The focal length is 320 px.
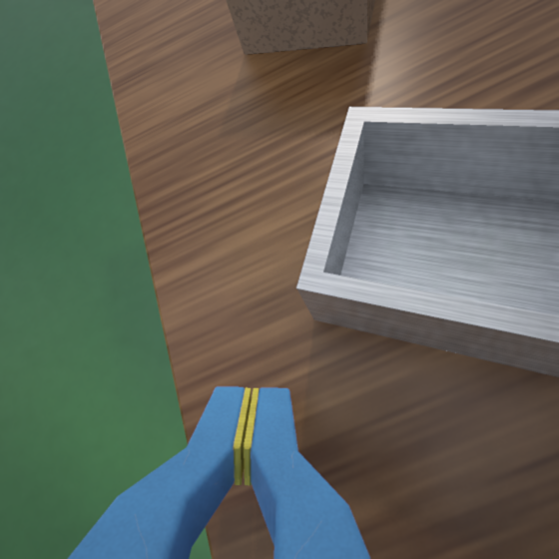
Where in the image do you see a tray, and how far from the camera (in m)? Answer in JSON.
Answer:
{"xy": [443, 233], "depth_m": 0.128}

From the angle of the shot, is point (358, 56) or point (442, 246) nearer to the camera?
point (442, 246)

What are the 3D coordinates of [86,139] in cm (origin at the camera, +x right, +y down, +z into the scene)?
(-90.4, -65.7, 151.0)

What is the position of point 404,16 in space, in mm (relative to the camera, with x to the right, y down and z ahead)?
(71, -149, 183)

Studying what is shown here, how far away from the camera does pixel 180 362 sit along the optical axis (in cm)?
13.8

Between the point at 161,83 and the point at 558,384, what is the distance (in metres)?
0.261

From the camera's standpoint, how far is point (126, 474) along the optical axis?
900mm

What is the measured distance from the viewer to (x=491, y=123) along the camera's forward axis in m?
0.102

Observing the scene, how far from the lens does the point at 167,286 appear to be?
0.154 meters

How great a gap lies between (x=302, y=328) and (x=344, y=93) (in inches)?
5.09

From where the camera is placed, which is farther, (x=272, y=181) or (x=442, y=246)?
(x=272, y=181)

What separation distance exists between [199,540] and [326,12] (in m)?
1.033

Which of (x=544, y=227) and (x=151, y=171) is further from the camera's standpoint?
(x=151, y=171)

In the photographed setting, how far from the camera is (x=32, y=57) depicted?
1.934 m

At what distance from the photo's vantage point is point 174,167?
18.3cm

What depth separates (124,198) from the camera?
130.6 centimetres

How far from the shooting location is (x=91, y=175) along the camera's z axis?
1.407 meters

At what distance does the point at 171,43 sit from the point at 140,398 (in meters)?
0.974
